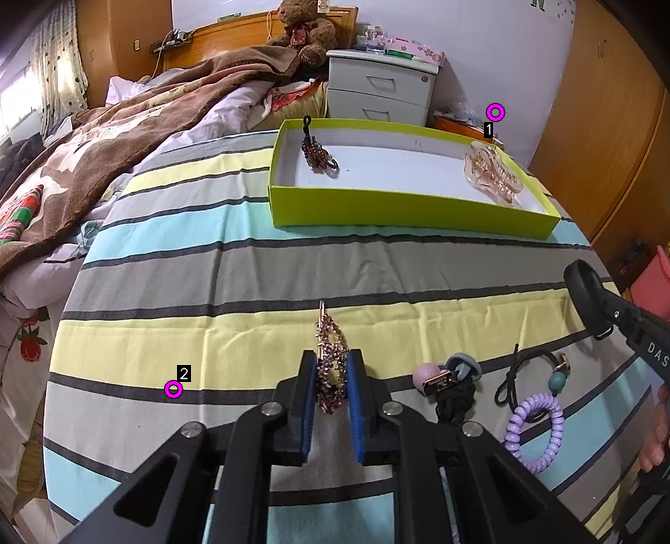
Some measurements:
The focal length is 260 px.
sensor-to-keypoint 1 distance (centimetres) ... 94.7
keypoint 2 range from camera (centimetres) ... 10.6
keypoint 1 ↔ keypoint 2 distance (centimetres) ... 150.1
